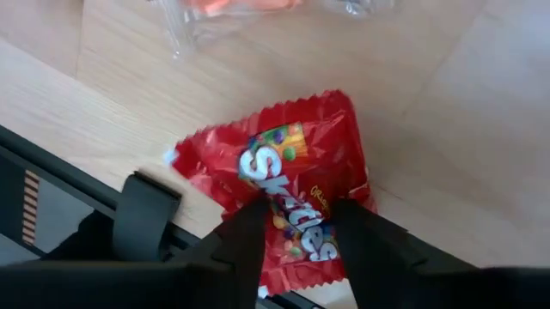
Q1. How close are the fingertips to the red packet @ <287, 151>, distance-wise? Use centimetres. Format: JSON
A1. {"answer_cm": 2.7}

